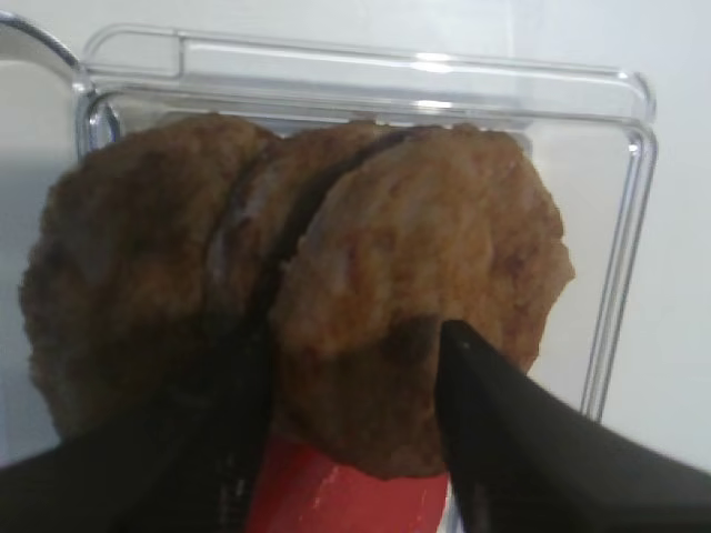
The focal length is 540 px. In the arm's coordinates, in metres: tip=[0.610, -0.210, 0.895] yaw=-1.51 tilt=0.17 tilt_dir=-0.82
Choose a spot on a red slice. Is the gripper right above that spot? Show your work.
Red slice: pixel (307, 493)
Spot straight below the gripper: (356, 360)
Error right in the picture ~ -0.011 m
Error up in the picture ~ -0.052 m
Picture right, in the arm's axes = (cos(yaw), sin(yaw)) = (cos(-1.51), sin(-1.51)) = (0.061, -0.998)
Picture up, in the arm's axes = (-sin(yaw), cos(yaw)) = (0.998, 0.061)
Move = error right * picture right + error up * picture up = -0.011 * (0.061, -0.998) + (-0.052) * (0.998, 0.061) = (-0.053, 0.008) m
New position = tip + move = (0.610, -0.210) + (-0.053, 0.008) = (0.557, -0.202) m
Length of the move = sqrt((-0.053)**2 + 0.008**2) = 0.054 m
Lined up (within 0.02 m)? 0.054 >= 0.02, so no
